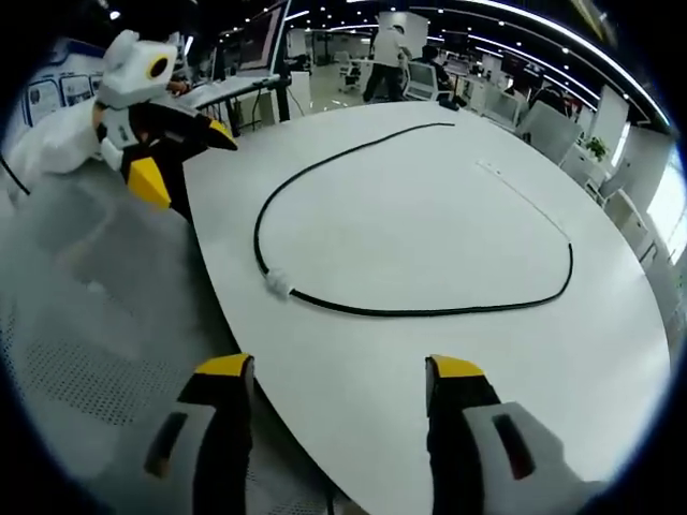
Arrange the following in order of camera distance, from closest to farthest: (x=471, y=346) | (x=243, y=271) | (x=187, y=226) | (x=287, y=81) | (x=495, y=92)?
(x=471, y=346)
(x=243, y=271)
(x=187, y=226)
(x=287, y=81)
(x=495, y=92)

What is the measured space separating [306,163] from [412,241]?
25.0 cm

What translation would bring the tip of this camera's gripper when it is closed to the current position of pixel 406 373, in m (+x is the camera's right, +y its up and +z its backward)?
(0.053, -0.043, -0.056)

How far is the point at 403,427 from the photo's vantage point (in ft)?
0.493

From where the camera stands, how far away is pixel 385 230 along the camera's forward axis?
28.9cm

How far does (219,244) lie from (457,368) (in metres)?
0.298

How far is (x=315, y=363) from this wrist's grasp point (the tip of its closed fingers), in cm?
7.7

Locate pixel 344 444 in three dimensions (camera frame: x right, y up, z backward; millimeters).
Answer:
(0, -156, -142)

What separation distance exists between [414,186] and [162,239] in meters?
0.395

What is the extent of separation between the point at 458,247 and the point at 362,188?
173mm

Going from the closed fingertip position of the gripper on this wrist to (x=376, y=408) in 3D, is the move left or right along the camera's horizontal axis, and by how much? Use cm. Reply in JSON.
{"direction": "right", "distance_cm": 2.4}

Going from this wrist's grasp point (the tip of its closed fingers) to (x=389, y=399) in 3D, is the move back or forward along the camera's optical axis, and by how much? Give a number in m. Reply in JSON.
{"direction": "forward", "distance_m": 0.042}

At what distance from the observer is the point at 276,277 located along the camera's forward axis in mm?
230

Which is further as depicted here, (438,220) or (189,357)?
(438,220)

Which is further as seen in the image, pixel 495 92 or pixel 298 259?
pixel 495 92

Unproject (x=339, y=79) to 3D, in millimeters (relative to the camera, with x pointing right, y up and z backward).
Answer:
(-82, 3703, -3600)

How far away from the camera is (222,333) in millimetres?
210

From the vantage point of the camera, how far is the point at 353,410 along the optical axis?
16.2cm

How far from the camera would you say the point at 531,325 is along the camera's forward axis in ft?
0.657

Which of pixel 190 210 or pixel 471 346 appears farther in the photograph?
pixel 190 210

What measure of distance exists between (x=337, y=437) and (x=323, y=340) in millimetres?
93

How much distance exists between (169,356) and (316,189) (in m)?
0.304

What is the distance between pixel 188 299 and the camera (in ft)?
0.733

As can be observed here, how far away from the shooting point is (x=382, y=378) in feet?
0.590

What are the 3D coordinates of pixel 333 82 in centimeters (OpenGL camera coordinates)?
(-22.7, 386.0, -382.4)

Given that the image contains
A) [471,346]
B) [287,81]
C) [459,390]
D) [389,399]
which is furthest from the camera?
[287,81]

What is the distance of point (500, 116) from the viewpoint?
155.8 cm
